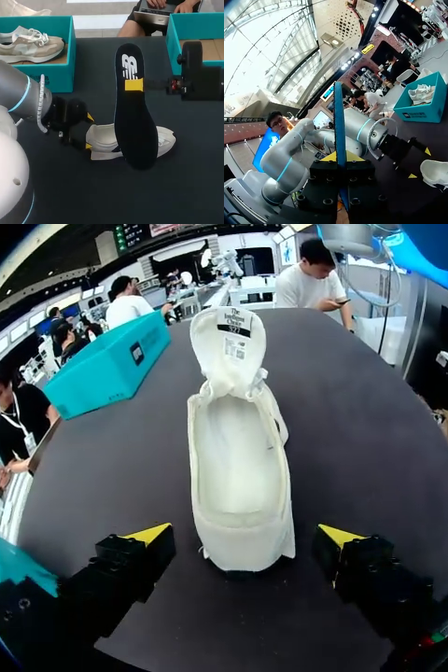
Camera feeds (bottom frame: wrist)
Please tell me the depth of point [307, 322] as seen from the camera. Roughly 0.566 m from the viewpoint.
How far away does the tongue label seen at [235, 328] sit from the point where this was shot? It's 0.156 m away.
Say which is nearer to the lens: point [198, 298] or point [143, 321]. Looks like point [143, 321].
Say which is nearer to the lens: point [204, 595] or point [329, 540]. Point [329, 540] is closer.
